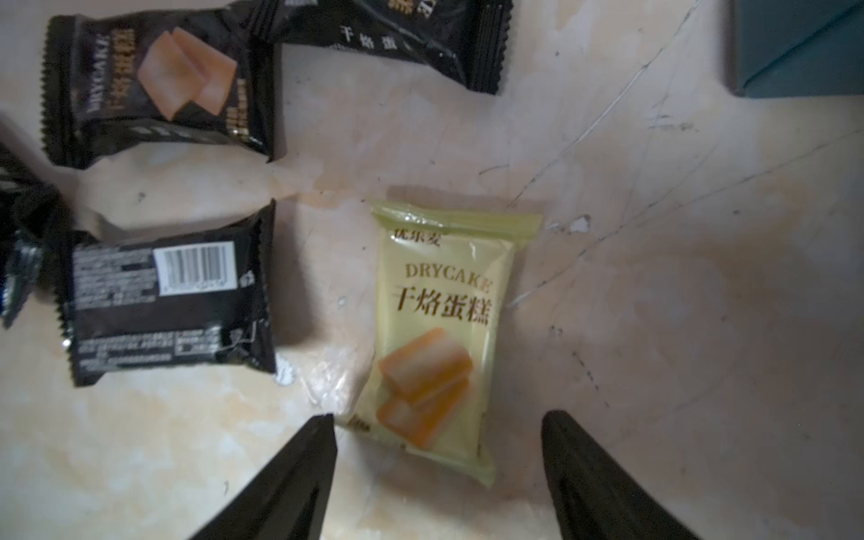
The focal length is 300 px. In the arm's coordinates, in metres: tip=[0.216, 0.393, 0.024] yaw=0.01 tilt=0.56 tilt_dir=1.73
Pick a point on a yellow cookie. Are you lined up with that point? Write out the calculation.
Yellow cookie: pixel (444, 327)
Spot straight below the gripper: (435, 438)
Offset right in the picture ≈ 0.003 m
Offset up in the picture ≈ 0.032 m
Picture right, in the arm's axes = (cos(yaw), sin(yaw)) = (cos(0.01), sin(0.01)) = (1.000, 0.010)
Picture up, in the arm's axes = (-sin(yaw), cos(yaw)) = (-0.010, 1.000)
Move = offset right · picture right + offset up · picture up = 0.003 · (1.000, 0.010) + 0.032 · (-0.010, 1.000) = (0.003, 0.032) m
Goal = tip + move = (0.216, 0.393) + (0.003, 0.032) = (0.219, 0.425) m
Length of the move = √(0.003² + 0.032²) = 0.032 m
Lined up (within 0.02 m)? 0.032 ≥ 0.02, so no
